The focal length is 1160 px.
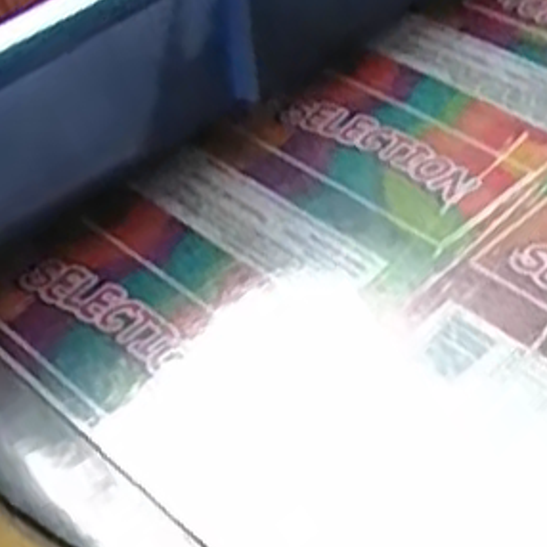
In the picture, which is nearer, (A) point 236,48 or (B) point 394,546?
(B) point 394,546

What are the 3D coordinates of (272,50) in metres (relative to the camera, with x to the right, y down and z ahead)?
(0.000, -0.078, 0.404)

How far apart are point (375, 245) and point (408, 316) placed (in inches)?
1.45

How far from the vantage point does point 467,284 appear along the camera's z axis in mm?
348

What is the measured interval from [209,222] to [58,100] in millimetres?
62

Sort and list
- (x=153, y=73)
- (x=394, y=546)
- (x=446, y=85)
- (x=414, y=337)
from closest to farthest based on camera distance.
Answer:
(x=394, y=546), (x=414, y=337), (x=153, y=73), (x=446, y=85)

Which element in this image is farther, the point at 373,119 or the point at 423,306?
the point at 373,119

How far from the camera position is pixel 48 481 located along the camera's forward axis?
0.31m

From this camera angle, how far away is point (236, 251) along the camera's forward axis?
364mm

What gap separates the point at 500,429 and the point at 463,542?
36 mm

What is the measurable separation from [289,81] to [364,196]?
6.2cm

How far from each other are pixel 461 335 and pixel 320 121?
116 mm

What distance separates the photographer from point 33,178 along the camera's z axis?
36.5 cm

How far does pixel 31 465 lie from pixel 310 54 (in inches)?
7.35

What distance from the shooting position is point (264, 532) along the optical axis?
0.942 ft

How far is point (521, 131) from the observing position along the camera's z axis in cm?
39.6

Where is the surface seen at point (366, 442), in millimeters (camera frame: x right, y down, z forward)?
(24, 44, 304)

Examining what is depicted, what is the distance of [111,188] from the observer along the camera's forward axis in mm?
394

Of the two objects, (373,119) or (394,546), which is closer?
(394,546)

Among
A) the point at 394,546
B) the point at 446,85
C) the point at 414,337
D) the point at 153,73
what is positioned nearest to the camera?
the point at 394,546

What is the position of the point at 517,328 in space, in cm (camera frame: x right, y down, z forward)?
(7.0, 1.6, 33.2)

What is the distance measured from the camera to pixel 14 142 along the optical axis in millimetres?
348

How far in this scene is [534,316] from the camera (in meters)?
0.34
